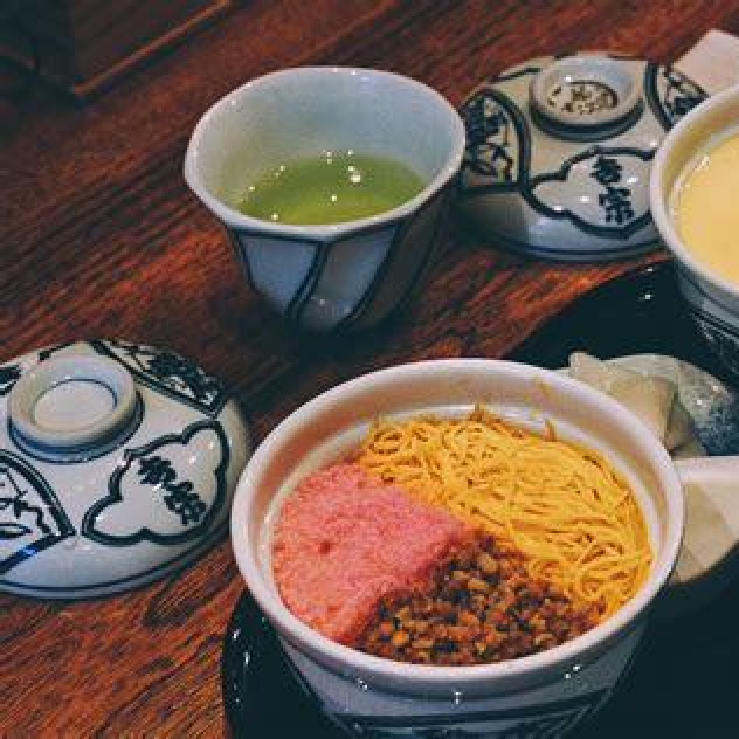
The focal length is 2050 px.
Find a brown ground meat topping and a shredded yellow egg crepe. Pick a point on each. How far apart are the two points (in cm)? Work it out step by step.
Brown ground meat topping: pixel (473, 611), depth ≈ 57.7 cm
Shredded yellow egg crepe: pixel (525, 499), depth ≈ 60.9 cm
Offset across the image ≈ 3.3 cm
Depth offset = 60.9 − 57.7 = 3.2 cm
Distance = √(offset across the image² + depth offset²) = √(3.3² + 3.2²) = 4.6 cm
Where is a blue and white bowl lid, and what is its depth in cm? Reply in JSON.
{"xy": [569, 153], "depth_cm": 76.8}
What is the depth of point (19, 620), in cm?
66.2
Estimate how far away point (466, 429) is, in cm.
62.8
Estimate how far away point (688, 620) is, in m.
0.64
